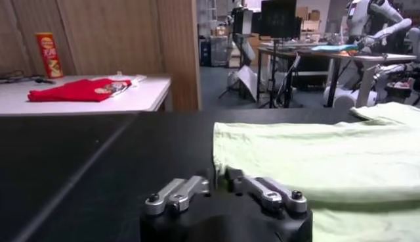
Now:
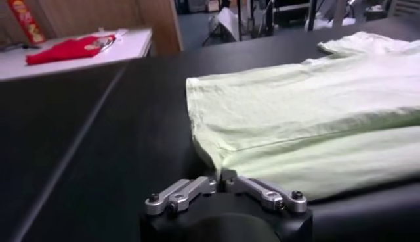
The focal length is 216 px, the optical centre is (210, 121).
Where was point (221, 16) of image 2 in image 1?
[241, 72]
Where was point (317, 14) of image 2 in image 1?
[337, 83]
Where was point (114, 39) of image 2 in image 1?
[129, 84]
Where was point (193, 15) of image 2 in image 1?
[214, 68]
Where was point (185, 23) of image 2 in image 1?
[205, 75]
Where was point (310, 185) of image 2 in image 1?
out of view
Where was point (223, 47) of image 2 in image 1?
[250, 112]
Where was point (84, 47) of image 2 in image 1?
[95, 90]
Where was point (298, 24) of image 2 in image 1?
[317, 89]
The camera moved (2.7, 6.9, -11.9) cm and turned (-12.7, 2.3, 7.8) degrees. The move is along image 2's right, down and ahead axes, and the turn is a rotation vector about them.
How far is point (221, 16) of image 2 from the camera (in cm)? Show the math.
Match in image 1: (241, 72)
Lens distortion: small
With the camera's turn undone = (241, 72) rotated by (12.7, -2.3, -7.8) degrees = (223, 15)
Shift in x = 223 - 221 = 2 px, too small to triangulate
Depth by eye ≈ 301.8 cm
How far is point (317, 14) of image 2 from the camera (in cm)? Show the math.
Match in image 1: (337, 83)
Lens distortion: small
With the camera's turn undone = (337, 83) rotated by (12.7, -2.3, -7.8) degrees = (325, 15)
Shift in x = 325 - 317 = 8 px, too small to triangulate
Depth by eye ≈ 291.7 cm
